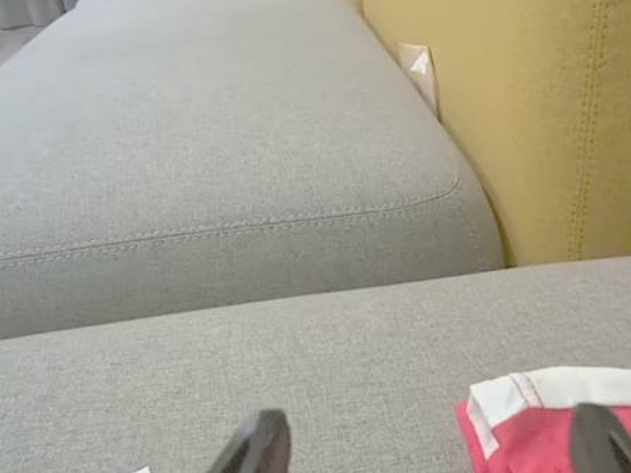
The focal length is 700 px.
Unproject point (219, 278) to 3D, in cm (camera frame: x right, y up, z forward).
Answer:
(-7.1, -3.3, 54.4)

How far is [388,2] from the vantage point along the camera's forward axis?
3.746 ft

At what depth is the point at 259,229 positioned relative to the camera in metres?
0.55

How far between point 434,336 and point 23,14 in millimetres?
3724

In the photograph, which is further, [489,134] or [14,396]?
[489,134]

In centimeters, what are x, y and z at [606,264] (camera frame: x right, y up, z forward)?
(16.5, -1.4, 38.3)

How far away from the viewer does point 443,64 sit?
786 millimetres

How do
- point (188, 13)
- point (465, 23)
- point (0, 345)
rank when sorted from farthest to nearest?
1. point (188, 13)
2. point (465, 23)
3. point (0, 345)

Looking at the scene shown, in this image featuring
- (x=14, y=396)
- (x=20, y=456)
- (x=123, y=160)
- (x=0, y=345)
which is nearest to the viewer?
(x=20, y=456)

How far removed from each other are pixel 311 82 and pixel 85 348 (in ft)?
1.60

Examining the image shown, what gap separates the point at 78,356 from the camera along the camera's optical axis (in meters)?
0.34

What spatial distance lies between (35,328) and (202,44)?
505 mm

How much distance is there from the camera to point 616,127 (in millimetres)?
472

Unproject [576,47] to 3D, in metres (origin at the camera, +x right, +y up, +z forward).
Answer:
(0.173, 0.125, 0.471)

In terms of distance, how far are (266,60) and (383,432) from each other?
676mm

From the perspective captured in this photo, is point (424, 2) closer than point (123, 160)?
No

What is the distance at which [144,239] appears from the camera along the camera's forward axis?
549mm

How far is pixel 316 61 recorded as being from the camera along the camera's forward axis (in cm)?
85.3

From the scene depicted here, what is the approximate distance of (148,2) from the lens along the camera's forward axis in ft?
4.29

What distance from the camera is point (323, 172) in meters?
0.58

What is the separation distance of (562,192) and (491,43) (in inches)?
6.21

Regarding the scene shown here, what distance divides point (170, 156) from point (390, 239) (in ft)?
0.65

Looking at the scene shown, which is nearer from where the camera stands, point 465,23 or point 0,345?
point 0,345
